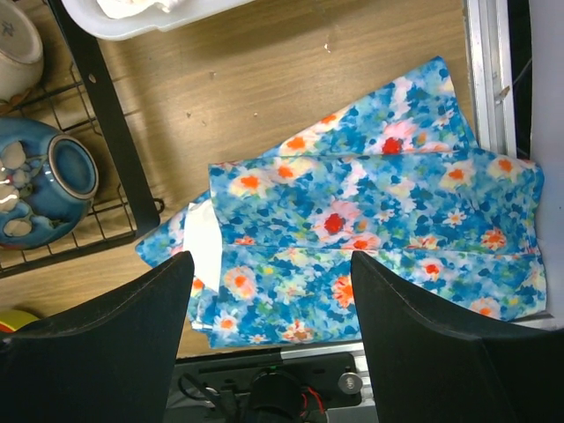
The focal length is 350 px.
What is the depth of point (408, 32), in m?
0.322
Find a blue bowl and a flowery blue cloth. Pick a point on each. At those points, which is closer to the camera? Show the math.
Blue bowl: at (48, 169), depth: about 28.5 cm
Flowery blue cloth: at (441, 211), depth: about 34.2 cm
Compare the depths: 28.5 < 34.2
Closer: blue bowl
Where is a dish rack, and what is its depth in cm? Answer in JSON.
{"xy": [122, 216], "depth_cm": 39.6}
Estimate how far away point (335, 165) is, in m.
0.343
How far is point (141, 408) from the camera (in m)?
0.094
